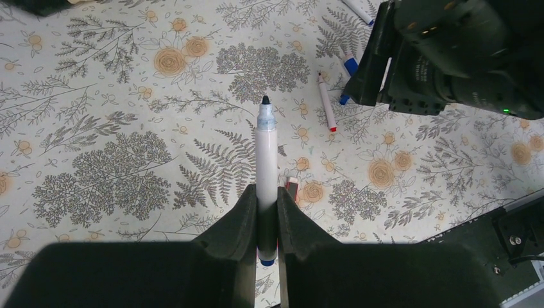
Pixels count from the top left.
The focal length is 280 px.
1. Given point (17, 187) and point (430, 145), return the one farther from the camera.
Point (430, 145)
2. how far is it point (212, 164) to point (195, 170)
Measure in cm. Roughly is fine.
Roughly 2 cm
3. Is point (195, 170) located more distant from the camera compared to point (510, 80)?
Yes
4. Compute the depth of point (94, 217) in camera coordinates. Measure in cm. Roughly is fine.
Roughly 31 cm
